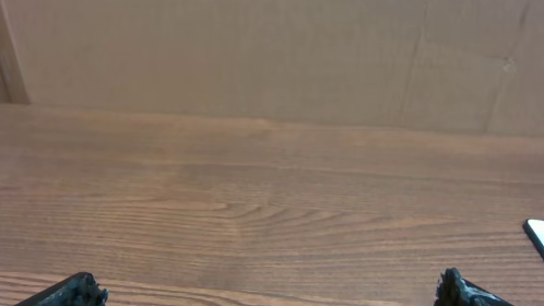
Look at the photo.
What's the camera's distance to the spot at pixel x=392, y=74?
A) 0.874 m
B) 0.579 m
B
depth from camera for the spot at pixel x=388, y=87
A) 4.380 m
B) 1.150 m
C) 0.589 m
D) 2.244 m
C
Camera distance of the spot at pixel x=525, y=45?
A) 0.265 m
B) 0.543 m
B
